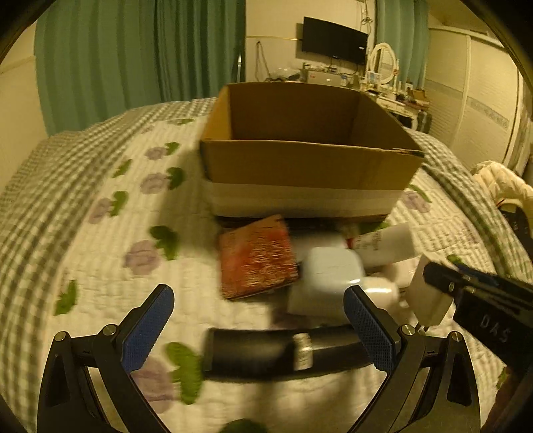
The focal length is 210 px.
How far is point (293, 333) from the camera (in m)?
0.14
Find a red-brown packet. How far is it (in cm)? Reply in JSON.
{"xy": [256, 256], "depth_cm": 17.5}
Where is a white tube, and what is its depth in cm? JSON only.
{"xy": [386, 246], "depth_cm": 16.0}
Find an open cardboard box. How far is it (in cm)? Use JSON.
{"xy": [309, 160], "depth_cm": 14.9}
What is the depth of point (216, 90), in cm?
179.4
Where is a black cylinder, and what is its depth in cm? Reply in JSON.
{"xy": [266, 353], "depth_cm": 12.3}
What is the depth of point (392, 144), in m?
0.20
